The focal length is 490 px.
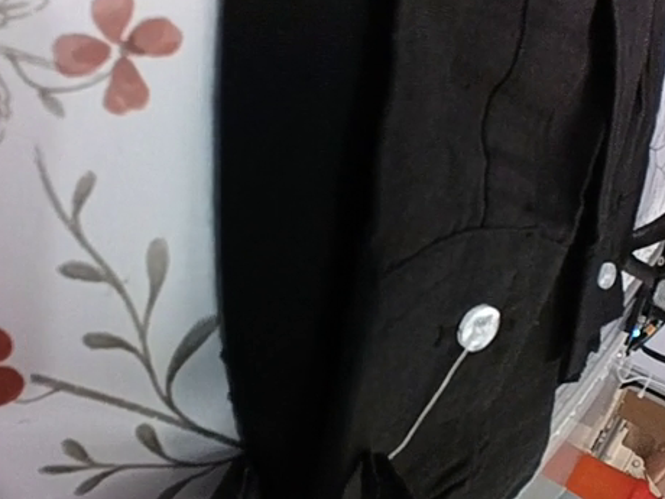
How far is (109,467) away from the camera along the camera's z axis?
71mm

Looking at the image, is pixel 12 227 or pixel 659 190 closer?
pixel 12 227

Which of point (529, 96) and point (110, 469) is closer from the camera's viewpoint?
point (110, 469)

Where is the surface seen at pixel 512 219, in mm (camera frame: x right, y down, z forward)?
(41, -7, 108)

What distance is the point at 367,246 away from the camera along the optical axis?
0.078 m

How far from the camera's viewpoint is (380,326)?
8.6 centimetres

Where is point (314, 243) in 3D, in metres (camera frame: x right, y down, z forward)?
(-0.003, -0.001, 0.075)

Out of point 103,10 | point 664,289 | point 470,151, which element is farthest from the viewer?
point 664,289

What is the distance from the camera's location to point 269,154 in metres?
0.067

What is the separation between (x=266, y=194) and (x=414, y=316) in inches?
1.59

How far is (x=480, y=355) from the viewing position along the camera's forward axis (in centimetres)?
12.1

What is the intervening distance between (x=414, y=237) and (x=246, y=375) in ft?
0.122

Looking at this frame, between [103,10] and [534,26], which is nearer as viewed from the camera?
[103,10]

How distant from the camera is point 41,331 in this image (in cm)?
5.6

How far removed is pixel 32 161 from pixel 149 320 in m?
0.029

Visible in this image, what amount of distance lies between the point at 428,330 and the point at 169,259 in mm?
55

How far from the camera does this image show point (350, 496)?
10.1cm

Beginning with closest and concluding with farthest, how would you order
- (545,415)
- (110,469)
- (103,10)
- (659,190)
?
(103,10) → (110,469) → (545,415) → (659,190)

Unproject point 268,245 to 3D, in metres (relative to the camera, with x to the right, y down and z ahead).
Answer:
(-0.009, -0.001, 0.072)

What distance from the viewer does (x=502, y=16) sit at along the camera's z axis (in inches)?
3.42

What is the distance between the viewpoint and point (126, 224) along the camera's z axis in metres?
0.059

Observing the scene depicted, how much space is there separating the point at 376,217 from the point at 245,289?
0.076 feet

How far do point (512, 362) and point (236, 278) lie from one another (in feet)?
0.326
